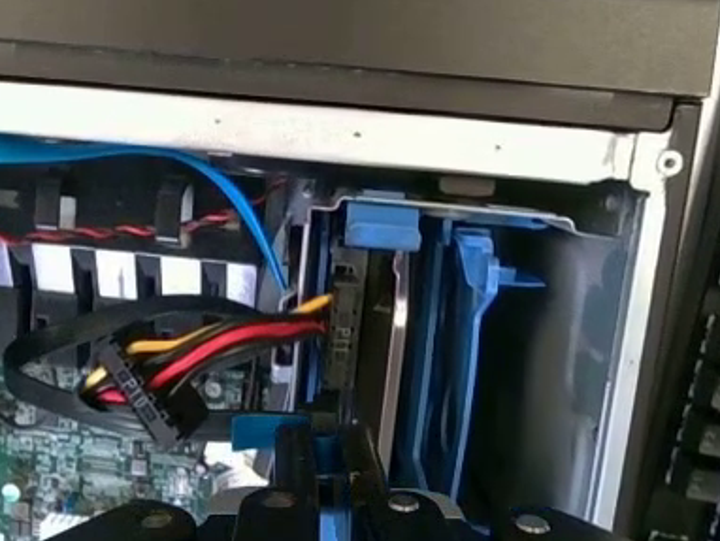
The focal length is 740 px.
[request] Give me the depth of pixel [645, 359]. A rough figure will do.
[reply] 0.16 m
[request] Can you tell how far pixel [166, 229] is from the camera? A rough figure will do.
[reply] 0.21 m
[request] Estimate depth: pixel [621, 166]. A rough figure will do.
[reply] 0.15 m
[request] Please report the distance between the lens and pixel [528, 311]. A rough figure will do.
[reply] 0.21 m
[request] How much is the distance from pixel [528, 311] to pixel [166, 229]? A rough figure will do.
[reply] 0.10 m
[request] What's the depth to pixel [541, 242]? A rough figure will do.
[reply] 0.20 m
